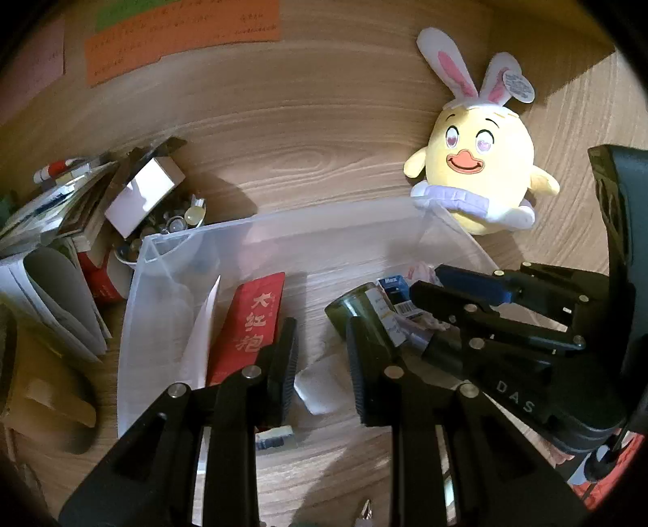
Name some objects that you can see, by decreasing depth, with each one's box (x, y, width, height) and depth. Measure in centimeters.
clear plastic bin: [117, 197, 379, 239]; 22.7 cm
yellow plush toy: [404, 28, 156, 207]; 22.4 cm
red tea packet: [207, 272, 79, 114]; 17.5 cm
white box: [105, 156, 80, 83]; 16.8 cm

